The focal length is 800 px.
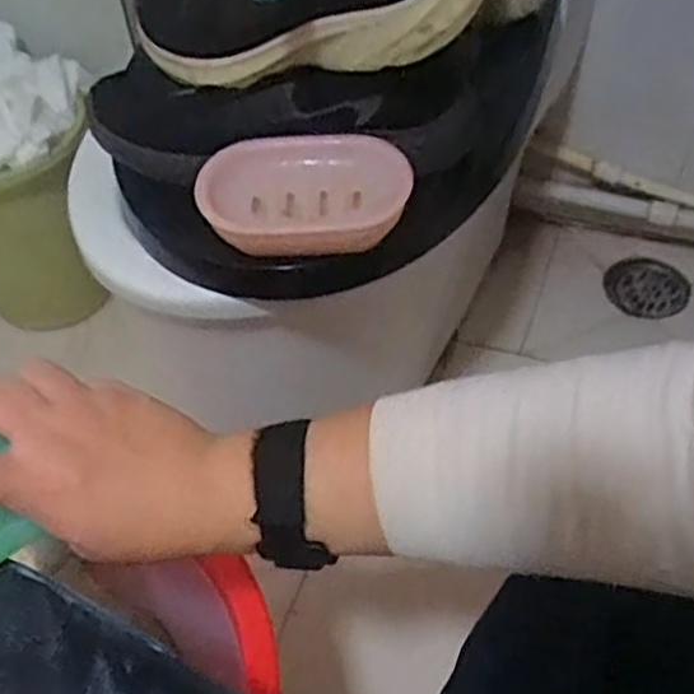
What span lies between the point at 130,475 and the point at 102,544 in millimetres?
34

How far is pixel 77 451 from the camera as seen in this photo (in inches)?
14.25

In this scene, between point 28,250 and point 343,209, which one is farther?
point 28,250

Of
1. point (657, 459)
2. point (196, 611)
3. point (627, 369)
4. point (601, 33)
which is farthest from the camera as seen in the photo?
point (601, 33)

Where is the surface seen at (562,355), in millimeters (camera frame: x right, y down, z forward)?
(307, 15, 1135)

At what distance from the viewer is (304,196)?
599 millimetres

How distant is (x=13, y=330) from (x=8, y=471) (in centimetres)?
88.7

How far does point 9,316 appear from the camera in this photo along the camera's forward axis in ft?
3.792

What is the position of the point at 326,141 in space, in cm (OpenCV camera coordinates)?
(-1.5, -14.7, 60.1)

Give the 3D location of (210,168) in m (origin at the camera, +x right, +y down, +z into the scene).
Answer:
(-0.096, -0.123, 0.580)

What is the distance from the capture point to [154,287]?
628 millimetres

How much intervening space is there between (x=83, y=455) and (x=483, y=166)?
41.8cm

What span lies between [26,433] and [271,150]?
1.025ft

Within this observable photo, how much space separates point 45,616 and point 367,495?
0.152 m

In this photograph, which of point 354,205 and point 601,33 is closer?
point 354,205

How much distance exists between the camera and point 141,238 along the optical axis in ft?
2.089

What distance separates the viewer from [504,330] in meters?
1.119

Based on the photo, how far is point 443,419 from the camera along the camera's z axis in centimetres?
33.4

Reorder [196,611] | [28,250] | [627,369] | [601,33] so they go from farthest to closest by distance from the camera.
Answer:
[601,33]
[28,250]
[196,611]
[627,369]

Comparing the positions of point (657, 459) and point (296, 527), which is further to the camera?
point (296, 527)

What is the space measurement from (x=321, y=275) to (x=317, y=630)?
15.46 inches

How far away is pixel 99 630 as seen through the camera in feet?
1.147

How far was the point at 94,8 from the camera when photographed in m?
1.045
